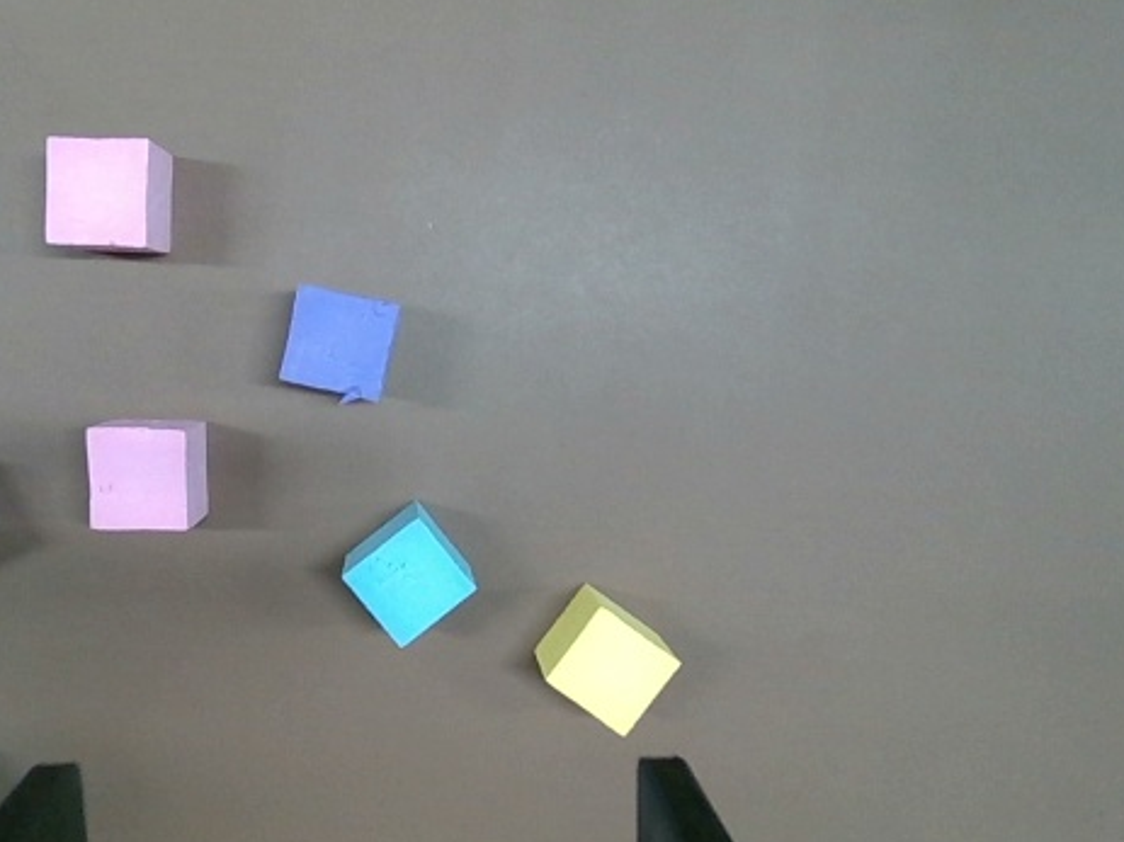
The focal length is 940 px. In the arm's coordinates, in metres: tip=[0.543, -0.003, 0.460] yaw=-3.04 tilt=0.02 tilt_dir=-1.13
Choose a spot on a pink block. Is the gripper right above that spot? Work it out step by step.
Pink block: pixel (146, 462)
Spot straight below the gripper: (407, 451)
Offset right in the image: about -0.155 m
Offset up in the image: about 0.004 m
Image right, in the arm's axes = (cos(yaw), sin(yaw)) = (cos(-3.04), sin(-3.04)) = (-0.995, -0.101)
Image up, in the arm's axes = (-sin(yaw), cos(yaw)) = (0.101, -0.995)
Move = offset right * image right + offset up * image up = -0.155 * (-0.995, -0.101) + 0.004 * (0.101, -0.995) = (0.155, 0.012) m
New position = tip + move = (0.543, -0.003) + (0.155, 0.012) = (0.698, 0.009) m
Length of the move = sqrt(0.155^2 + 0.012^2) = 0.155 m
Lined up (within 0.02 m)? 0.155 >= 0.02, so no
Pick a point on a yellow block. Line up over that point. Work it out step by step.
Yellow block: pixel (600, 656)
Spot straight below the gripper: (407, 451)
Offset right in the image: about 0.118 m
Offset up in the image: about -0.123 m
Image right, in the arm's axes = (cos(yaw), sin(yaw)) = (cos(-3.04), sin(-3.04)) = (-0.995, -0.101)
Image up, in the arm's axes = (-sin(yaw), cos(yaw)) = (0.101, -0.995)
Move = offset right * image right + offset up * image up = 0.118 * (-0.995, -0.101) + (-0.123) * (0.101, -0.995) = (-0.130, 0.110) m
New position = tip + move = (0.543, -0.003) + (-0.130, 0.110) = (0.413, 0.107) m
Length of the move = sqrt((-0.130)^2 + 0.110^2) = 0.170 m
Lined up already (within 0.02 m)? 0.170 >= 0.02, so no
